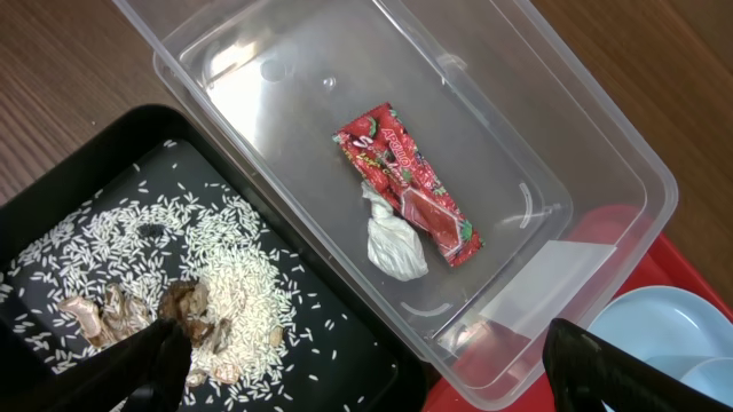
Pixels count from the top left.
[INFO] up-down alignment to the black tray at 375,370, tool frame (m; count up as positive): -0.16
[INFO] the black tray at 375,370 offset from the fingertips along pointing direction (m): 0.12
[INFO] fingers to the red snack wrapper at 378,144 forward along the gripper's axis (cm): 20
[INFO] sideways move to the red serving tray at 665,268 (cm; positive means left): -27
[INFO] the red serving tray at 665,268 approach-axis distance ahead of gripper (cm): 20
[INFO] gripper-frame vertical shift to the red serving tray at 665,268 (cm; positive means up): -12
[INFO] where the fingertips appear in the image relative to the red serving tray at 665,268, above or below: below
